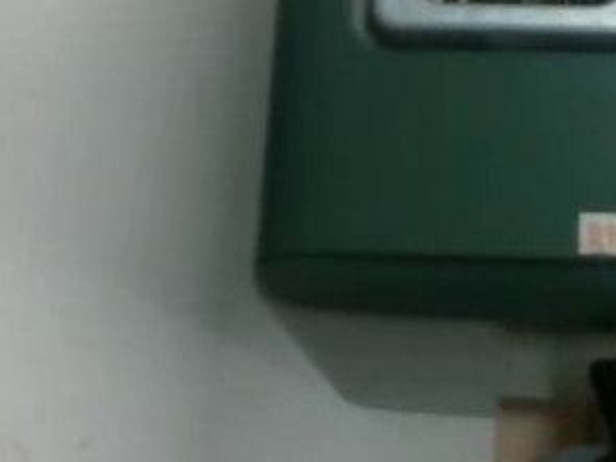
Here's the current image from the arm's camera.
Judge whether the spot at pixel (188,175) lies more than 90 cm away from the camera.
no
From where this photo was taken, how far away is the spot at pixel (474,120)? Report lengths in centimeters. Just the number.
19.5
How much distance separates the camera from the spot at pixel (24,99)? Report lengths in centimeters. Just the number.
38.8
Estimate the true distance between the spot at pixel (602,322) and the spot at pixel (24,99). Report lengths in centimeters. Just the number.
24.0
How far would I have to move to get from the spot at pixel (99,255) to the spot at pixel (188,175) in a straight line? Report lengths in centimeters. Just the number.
3.4
